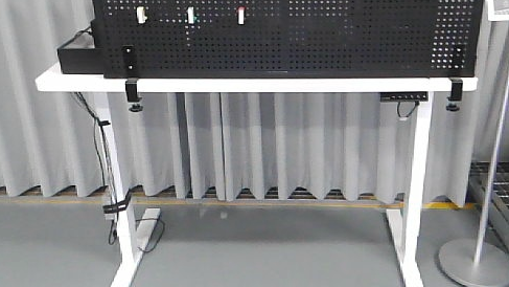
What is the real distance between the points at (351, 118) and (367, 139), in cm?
15.2
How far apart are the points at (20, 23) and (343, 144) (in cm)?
141.1
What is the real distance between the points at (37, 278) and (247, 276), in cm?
80.3
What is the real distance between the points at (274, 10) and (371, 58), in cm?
28.2
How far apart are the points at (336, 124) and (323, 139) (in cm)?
9.4
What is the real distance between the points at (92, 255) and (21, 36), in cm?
93.6
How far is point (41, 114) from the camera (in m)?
2.27
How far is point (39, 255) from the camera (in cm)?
208.1
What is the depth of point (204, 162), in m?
2.32
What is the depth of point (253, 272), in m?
1.97
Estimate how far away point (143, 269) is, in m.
2.02
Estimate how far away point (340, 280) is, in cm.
190.0
